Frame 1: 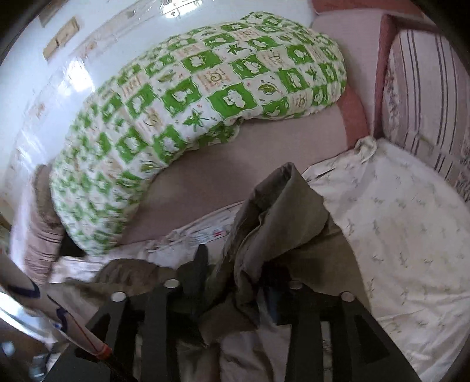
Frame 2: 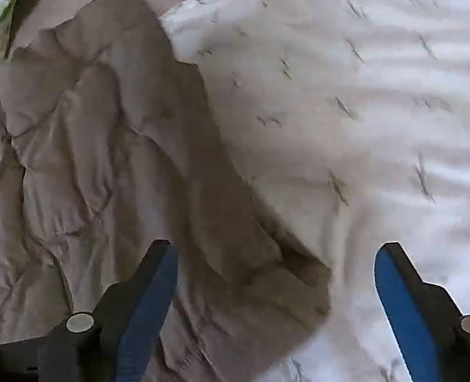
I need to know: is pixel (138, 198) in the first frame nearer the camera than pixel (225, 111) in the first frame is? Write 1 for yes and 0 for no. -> 0
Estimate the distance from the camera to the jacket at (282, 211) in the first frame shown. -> 0.090 m
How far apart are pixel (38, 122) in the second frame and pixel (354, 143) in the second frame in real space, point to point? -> 0.202 m
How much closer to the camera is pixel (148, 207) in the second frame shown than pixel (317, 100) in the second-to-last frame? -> 0.049 m
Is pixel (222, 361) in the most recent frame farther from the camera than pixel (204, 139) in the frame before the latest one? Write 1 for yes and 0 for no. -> 0
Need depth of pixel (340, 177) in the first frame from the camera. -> 0.302 m
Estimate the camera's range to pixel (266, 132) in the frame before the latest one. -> 0.293 m
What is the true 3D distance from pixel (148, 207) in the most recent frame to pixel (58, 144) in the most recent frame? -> 0.085 m
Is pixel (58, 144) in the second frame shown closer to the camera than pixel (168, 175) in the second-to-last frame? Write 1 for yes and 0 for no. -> 1
